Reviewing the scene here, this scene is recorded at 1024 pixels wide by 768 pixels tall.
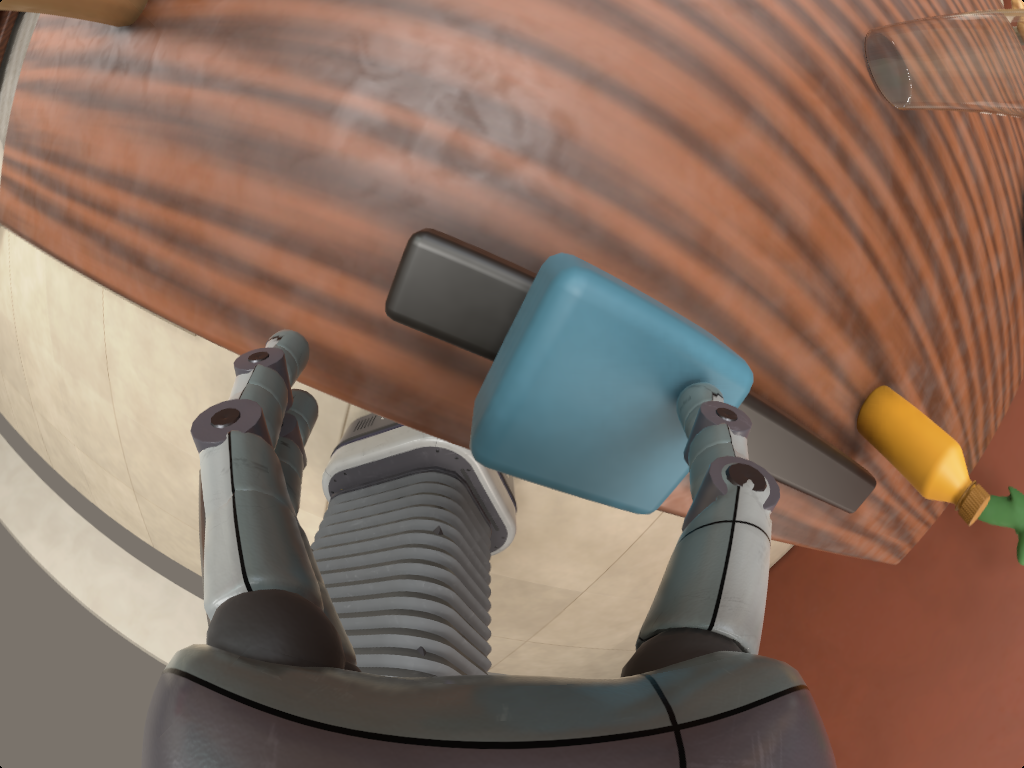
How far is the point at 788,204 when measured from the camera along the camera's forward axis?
0.196 metres

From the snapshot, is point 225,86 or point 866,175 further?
point 866,175

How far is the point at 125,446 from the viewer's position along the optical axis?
3.899 feet

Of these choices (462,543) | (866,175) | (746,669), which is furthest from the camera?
(462,543)

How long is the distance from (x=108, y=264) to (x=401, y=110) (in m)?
0.293

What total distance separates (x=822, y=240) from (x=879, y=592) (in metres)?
1.970

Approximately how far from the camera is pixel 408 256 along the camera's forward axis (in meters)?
0.172

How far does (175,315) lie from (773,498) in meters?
0.365

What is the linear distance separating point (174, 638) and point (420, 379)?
10.028 feet

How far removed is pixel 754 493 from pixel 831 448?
11.11 inches

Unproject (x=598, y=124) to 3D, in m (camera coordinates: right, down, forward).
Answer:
(0.049, -0.147, 0.180)

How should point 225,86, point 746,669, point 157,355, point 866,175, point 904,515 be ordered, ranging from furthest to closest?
point 157,355
point 904,515
point 866,175
point 225,86
point 746,669

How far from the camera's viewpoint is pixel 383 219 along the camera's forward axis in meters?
0.202

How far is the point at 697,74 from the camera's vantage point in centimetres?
16.1

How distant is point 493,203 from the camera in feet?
0.660

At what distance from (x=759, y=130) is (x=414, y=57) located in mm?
217

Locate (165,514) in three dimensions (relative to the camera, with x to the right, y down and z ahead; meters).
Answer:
(-1.875, 0.706, 1.397)

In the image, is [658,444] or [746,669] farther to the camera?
[658,444]

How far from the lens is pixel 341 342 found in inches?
9.32

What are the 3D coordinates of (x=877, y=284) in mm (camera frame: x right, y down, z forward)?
(319, -87, 220)

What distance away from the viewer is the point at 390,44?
151 millimetres

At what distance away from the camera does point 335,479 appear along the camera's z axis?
0.916 m

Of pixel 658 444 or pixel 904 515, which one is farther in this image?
pixel 904 515
